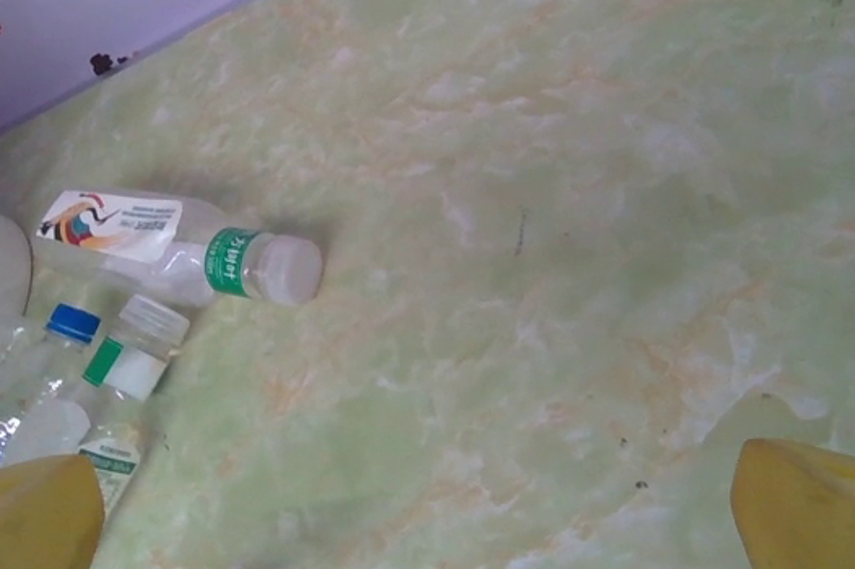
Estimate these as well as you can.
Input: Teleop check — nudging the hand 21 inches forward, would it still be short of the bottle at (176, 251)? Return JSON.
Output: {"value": false}
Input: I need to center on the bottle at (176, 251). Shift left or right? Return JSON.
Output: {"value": "left"}
